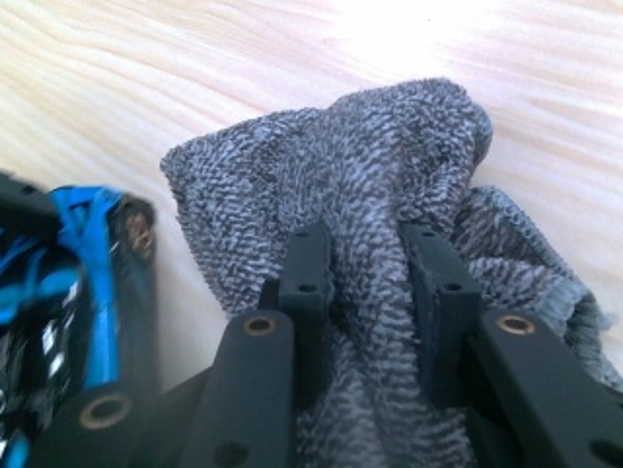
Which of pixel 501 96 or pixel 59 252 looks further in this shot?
pixel 501 96

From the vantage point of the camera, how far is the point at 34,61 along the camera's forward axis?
0.25 meters

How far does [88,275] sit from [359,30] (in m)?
0.16

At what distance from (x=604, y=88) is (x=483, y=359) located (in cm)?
15.3

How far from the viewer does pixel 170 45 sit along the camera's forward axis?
229 millimetres

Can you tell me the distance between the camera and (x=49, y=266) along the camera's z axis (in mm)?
143

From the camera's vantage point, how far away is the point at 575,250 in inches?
5.29

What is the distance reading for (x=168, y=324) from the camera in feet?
0.50

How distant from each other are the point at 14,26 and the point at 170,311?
237 mm

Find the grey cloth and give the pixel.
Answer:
(370, 184)

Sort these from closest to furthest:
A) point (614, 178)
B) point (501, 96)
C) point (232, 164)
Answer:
point (232, 164), point (614, 178), point (501, 96)

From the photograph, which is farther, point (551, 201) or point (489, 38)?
point (489, 38)

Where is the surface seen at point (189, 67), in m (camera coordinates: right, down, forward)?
(-0.062, -0.085, 0.217)

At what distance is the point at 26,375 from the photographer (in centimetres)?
11.8

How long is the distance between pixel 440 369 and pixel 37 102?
250mm

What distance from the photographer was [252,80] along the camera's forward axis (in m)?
0.20

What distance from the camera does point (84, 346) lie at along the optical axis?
0.12 m

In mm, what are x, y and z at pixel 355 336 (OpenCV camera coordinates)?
(9, 20, 82)
